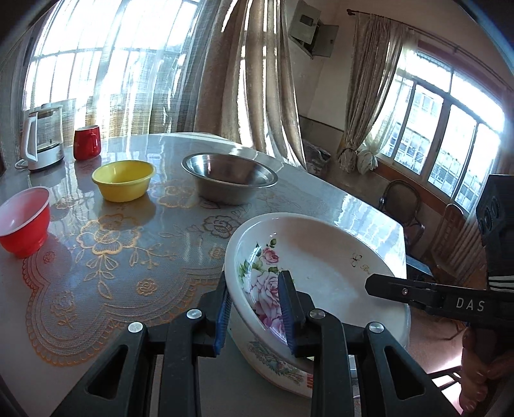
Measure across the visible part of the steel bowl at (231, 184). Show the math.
Actual size ≈ 12.8 cm
Edges: (186, 171), (268, 187)
Size in the image = √((268 - 186)² + (187 - 171)²) = 84 px
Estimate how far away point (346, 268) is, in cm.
16.3
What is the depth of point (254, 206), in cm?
35.2
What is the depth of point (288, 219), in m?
0.17
